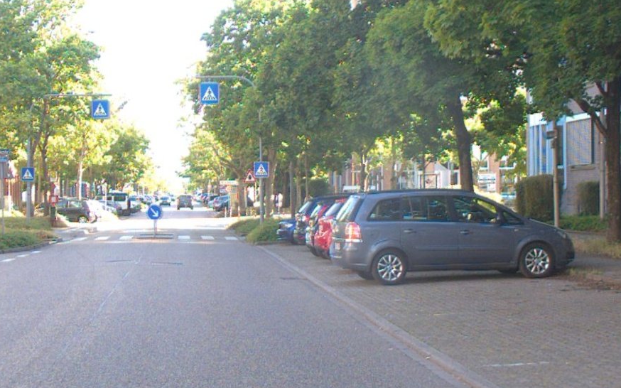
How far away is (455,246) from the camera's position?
20.7m

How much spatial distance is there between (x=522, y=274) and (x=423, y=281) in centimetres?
198

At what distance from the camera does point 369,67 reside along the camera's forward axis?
32825 mm

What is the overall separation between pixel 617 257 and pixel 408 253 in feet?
17.5

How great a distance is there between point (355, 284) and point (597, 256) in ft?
20.0

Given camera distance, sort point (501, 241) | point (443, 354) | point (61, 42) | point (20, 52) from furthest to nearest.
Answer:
point (61, 42) → point (20, 52) → point (501, 241) → point (443, 354)

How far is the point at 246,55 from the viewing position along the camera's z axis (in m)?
66.6

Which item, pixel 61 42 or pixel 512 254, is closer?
pixel 512 254

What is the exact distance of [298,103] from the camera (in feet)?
130

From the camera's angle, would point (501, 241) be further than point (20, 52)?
No

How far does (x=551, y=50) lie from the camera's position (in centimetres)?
2274

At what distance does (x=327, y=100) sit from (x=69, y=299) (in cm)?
2382

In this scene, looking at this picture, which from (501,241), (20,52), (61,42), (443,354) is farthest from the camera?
(61,42)

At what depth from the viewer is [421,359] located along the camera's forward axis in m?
11.8

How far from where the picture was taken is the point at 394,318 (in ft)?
49.4

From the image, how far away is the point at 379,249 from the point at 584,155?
35.4m

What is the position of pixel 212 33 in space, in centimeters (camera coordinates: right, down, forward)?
(-535, -838, 6242)

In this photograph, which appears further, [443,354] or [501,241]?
[501,241]

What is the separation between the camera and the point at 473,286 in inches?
771

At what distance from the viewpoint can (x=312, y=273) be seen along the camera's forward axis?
24.6m

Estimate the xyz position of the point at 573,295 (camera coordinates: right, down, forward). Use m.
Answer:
(3.88, 1.43, 17.32)

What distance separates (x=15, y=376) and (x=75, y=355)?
1301 millimetres

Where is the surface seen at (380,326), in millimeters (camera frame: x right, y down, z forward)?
(885, 1617, 14791)
